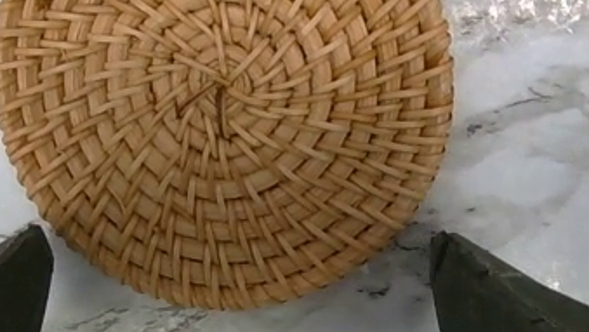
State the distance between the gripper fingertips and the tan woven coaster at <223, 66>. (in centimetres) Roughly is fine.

4

